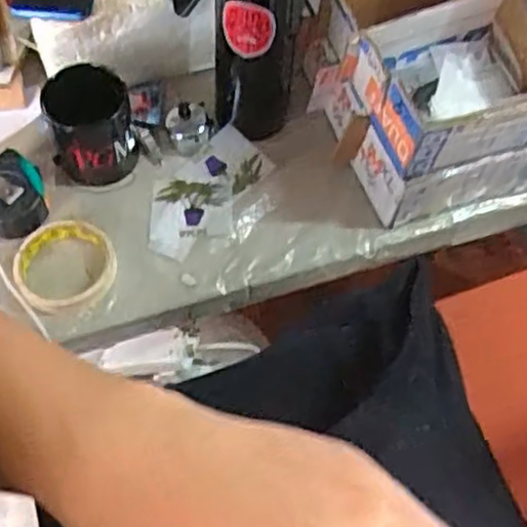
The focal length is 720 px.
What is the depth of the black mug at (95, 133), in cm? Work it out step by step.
Edge pixels: (89, 63), (89, 187)
Physical size ≈ 12.3 cm
Size in pixels = 187 − 63 = 124 px
Depth = focal length × physical size ÷ size in pixels = 720 × 12.3 ÷ 124 = 71.4 cm
